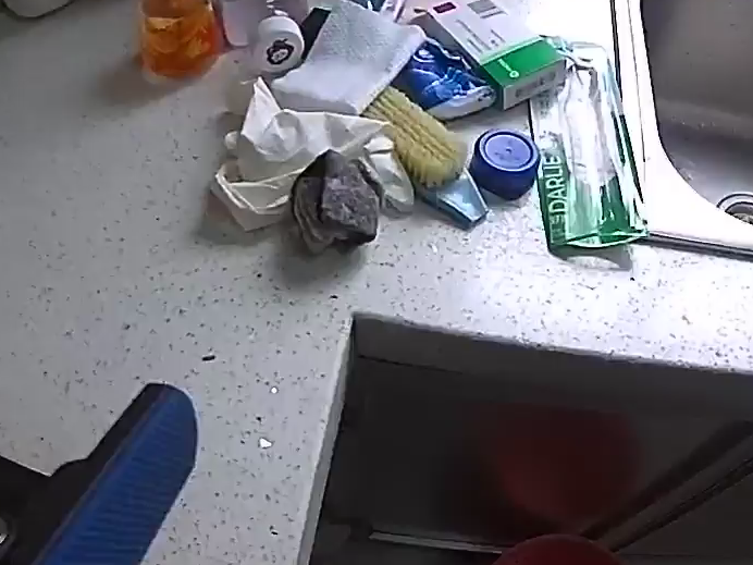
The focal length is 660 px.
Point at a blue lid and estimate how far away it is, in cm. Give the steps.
Pixel: (504, 162)
Edge pixels: (498, 197), (511, 129)
Apparent size = √((511 - 498)² + (197 - 129)²) = 69 px
Actual size ≈ 4.6 cm
Distance from the camera = focal length · actual size / apparent size = 660 · 4.6 / 69 = 44.0 cm
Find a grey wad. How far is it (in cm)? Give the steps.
Pixel: (338, 204)
Edge pixels: (292, 224), (373, 184)
Apparent size = √((373 - 292)² + (224 - 184)²) = 90 px
Actual size ≈ 5.0 cm
Distance from the camera = focal length · actual size / apparent size = 660 · 5.0 / 90 = 36.7 cm
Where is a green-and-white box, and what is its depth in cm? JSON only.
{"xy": [496, 51], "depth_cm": 47.1}
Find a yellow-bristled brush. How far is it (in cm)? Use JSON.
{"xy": [426, 138], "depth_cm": 40.7}
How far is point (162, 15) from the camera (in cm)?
41.4
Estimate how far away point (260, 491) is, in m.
0.283
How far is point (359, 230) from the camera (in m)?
0.361
